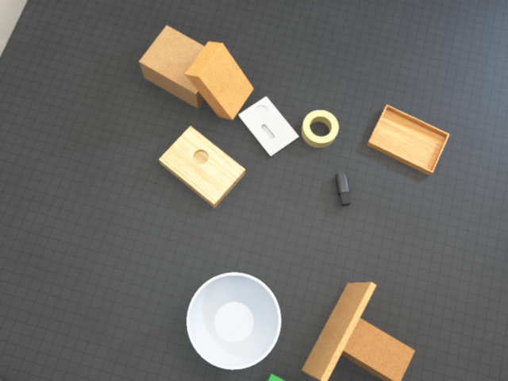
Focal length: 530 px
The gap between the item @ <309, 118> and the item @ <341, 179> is 4.6 centimeters.
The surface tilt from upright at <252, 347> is 33 deg.
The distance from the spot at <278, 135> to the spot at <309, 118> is 5.1 centimeters.
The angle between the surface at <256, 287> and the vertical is 23 deg.
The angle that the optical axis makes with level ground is 73 deg.
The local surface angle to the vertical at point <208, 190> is 90 deg.
